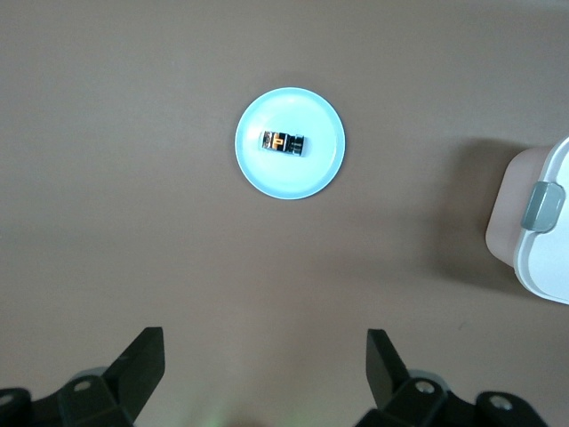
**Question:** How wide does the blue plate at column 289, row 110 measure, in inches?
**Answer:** Something like 7.2 inches.

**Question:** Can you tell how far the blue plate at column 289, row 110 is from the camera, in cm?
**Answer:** 57.8 centimetres from the camera.

